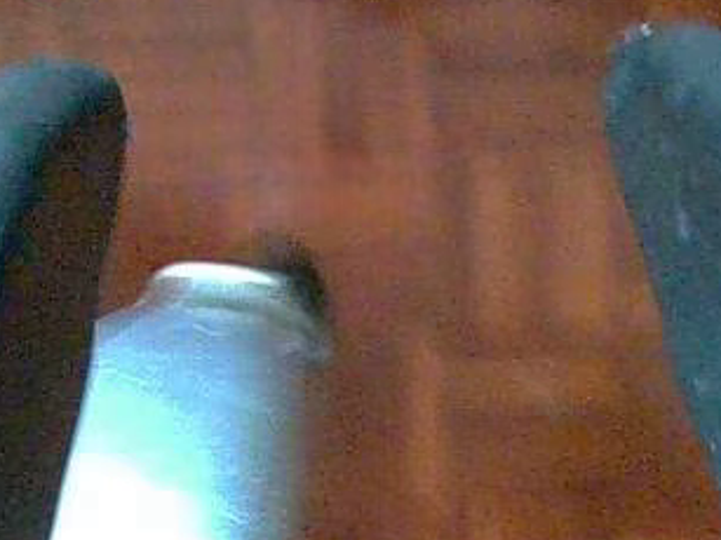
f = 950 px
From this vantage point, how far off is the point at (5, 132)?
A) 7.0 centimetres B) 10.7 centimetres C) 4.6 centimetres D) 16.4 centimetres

A

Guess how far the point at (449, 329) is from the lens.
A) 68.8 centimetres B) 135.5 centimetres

A

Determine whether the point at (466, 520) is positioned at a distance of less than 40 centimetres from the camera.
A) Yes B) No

B

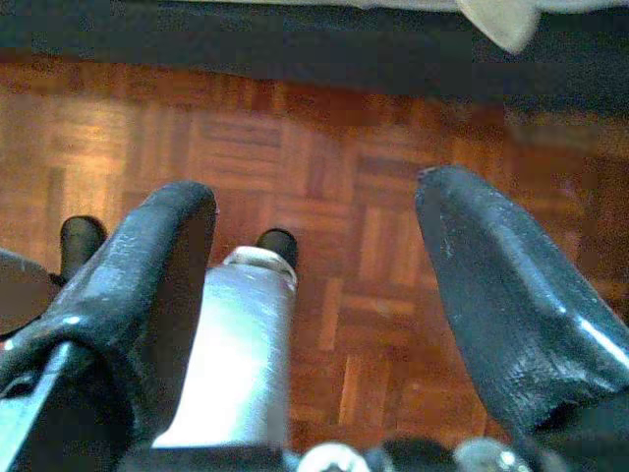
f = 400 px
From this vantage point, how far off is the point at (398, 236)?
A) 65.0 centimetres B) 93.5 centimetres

A

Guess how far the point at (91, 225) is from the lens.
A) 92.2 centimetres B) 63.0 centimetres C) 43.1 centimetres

B

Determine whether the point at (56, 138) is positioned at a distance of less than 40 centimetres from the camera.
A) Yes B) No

B

